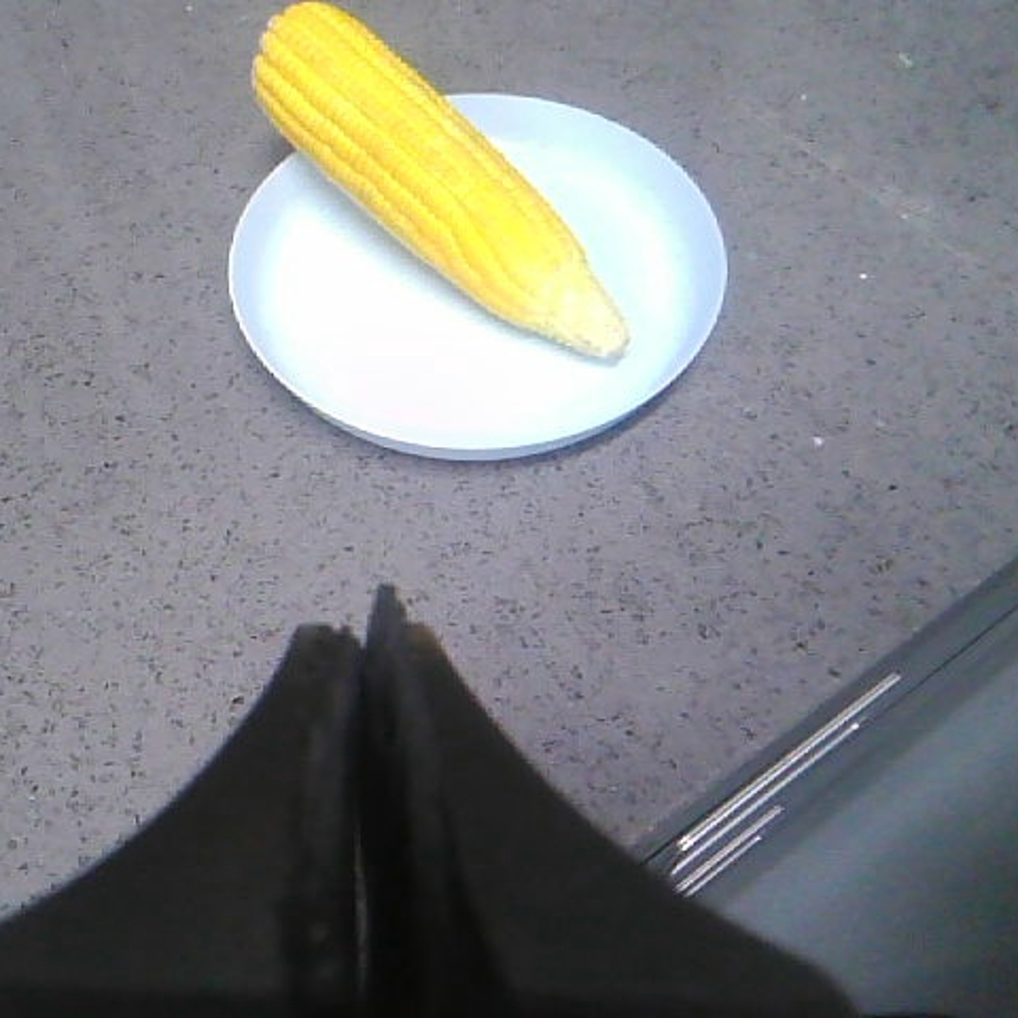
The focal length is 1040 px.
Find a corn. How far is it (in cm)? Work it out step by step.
Location: (346, 100)
Opposite edges: (399, 238), (486, 142)
Apparent size = sqrt((486 - 399)^2 + (238 - 142)^2) = 130 px
Physical size ≈ 4.6 cm
Depth = focal length * physical size / apparent size = 1040 * 4.6 / 130 = 36.8 cm
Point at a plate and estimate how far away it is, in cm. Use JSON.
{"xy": [378, 344], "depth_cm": 38.5}
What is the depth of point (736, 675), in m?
0.31
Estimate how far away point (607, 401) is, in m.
0.36
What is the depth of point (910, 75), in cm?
46.0
